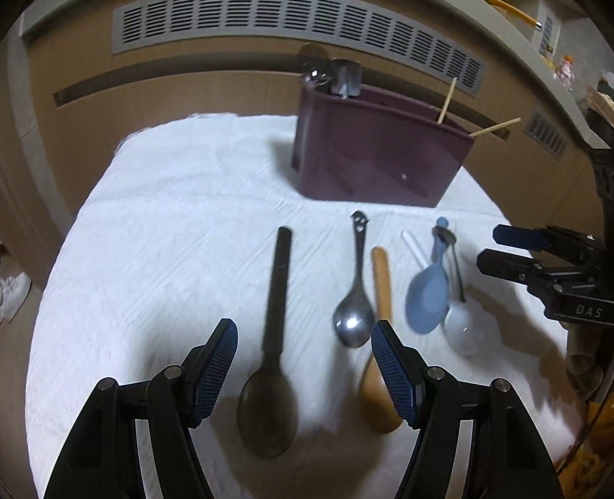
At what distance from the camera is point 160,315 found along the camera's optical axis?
0.137 metres

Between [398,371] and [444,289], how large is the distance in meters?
0.124

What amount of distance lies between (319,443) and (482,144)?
0.555m

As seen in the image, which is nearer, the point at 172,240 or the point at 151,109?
the point at 172,240

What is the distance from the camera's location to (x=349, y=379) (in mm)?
135

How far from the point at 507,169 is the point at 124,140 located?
0.777 m

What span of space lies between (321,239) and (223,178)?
0.119 meters

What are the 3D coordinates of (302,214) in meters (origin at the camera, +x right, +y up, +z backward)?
(-0.004, 0.031, -0.220)

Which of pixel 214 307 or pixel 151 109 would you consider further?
pixel 151 109

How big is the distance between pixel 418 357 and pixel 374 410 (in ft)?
0.204

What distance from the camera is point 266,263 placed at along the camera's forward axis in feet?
0.589

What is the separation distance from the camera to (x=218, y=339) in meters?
0.092

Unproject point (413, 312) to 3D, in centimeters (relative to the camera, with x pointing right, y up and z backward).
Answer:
(7.9, -4.6, -16.7)

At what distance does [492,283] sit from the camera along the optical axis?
0.690 feet

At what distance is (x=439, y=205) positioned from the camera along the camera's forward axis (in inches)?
10.99

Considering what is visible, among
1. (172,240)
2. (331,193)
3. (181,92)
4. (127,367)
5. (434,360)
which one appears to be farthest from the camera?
(181,92)

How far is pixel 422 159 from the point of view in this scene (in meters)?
0.210

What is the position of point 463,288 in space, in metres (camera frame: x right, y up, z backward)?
(0.147, -0.035, -0.198)

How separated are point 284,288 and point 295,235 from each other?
0.052m

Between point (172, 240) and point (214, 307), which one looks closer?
point (214, 307)

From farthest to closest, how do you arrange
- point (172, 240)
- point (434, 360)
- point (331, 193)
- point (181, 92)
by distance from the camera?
point (181, 92)
point (331, 193)
point (172, 240)
point (434, 360)

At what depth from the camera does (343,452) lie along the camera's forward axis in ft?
0.339

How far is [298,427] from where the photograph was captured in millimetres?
111
